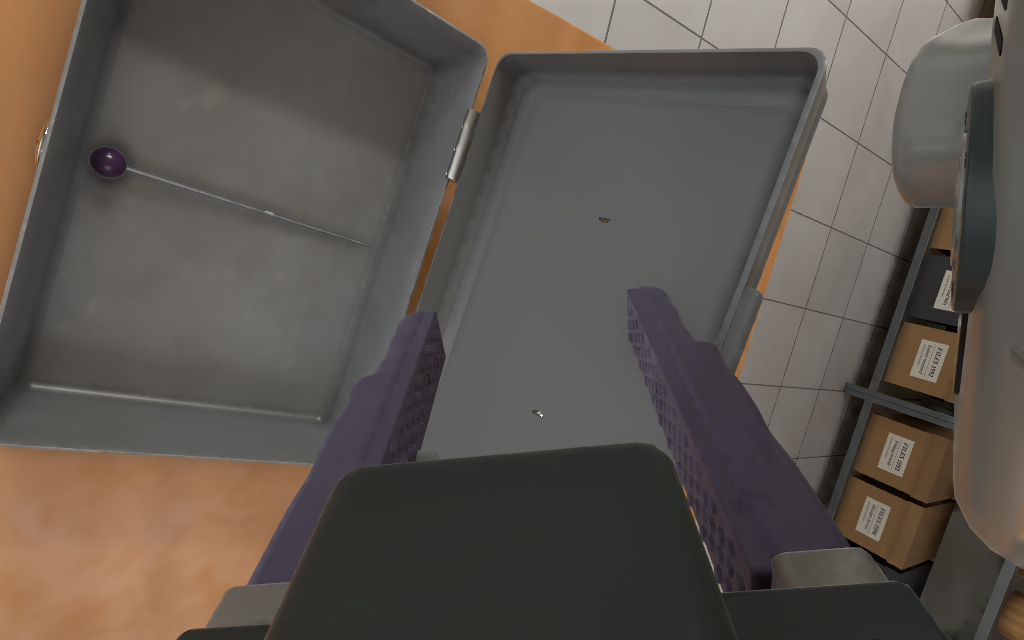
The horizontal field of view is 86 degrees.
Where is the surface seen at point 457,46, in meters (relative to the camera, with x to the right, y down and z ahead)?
(-0.030, -0.152, 0.305)

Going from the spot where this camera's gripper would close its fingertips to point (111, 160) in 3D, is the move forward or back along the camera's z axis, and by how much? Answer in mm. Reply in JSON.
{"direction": "forward", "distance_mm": 83}

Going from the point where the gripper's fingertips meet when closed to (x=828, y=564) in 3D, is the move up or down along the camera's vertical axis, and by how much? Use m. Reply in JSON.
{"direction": "down", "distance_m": 0.030}

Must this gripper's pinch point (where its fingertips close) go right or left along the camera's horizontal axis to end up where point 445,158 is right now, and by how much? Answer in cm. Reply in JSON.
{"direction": "left", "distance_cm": 4.4}

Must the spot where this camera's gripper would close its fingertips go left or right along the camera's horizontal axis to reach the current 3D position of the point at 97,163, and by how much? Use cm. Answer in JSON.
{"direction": "left", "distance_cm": 19.6}

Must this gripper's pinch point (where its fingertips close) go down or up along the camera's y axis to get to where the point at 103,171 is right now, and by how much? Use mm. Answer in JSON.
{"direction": "up", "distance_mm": 70}

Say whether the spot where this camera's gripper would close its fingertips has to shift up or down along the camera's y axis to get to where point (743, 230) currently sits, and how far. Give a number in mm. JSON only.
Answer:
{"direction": "up", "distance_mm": 39}

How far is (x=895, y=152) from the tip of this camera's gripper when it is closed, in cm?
10.3

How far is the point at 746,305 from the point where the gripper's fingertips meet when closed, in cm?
8.7

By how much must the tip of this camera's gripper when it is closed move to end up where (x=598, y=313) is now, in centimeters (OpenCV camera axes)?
(3.6, -0.4, 10.0)

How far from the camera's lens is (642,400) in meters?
0.248

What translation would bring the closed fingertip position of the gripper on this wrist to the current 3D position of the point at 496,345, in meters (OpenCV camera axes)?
(-0.015, 0.013, 0.136)

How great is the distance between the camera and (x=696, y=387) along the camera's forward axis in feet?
0.362

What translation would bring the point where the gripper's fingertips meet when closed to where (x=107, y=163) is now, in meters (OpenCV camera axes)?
(-0.192, -0.073, 0.083)

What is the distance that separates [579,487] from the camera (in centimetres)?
4.5

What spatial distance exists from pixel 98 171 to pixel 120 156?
0.038 ft

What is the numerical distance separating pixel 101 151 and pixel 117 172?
1.0cm

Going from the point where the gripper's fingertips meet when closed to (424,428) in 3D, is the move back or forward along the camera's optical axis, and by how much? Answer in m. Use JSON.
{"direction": "back", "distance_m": 0.033}

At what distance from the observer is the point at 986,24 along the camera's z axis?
0.131 metres
